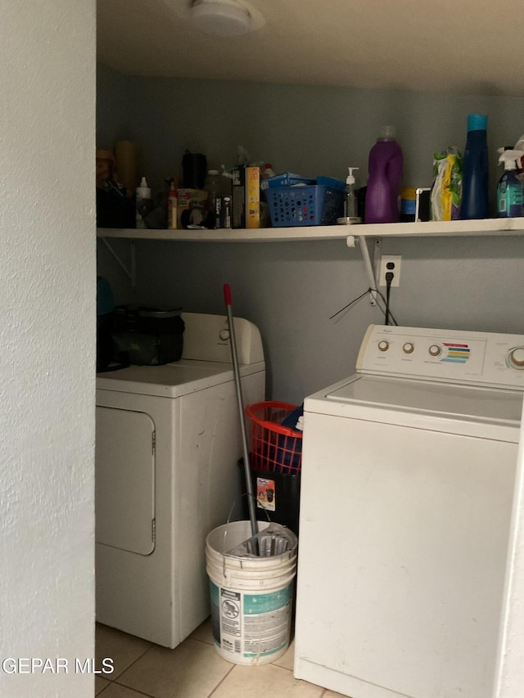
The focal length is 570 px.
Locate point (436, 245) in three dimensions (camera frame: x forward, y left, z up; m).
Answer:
(2.10, -0.65, 0.38)

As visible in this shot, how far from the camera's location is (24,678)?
1.05m

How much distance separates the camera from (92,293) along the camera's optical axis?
1152mm

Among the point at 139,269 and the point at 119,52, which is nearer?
the point at 119,52

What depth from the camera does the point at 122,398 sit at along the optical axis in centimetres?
189

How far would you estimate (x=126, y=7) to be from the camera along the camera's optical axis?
1663 millimetres

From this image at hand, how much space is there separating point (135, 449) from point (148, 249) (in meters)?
1.14

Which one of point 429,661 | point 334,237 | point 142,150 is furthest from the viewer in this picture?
point 142,150

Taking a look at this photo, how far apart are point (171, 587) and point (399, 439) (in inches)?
36.4

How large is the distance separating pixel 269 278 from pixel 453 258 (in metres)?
0.75

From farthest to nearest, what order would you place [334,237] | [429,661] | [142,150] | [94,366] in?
[142,150] → [334,237] → [429,661] → [94,366]

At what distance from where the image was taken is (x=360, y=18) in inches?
57.9

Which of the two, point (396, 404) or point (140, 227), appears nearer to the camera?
point (396, 404)

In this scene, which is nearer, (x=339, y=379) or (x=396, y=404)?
(x=396, y=404)

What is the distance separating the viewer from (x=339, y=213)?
2113mm

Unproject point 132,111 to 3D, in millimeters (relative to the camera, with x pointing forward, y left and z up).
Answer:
(2637, 605, 1106)

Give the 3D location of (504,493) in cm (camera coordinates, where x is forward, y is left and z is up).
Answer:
(144, -62, -37)

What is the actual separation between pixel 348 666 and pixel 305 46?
1.91 metres

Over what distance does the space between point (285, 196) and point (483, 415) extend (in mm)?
1048

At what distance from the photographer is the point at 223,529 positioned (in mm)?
2043

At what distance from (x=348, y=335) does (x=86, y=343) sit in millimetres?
1348

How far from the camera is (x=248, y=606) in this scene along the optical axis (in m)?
1.82

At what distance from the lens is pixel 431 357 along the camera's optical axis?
1964 mm
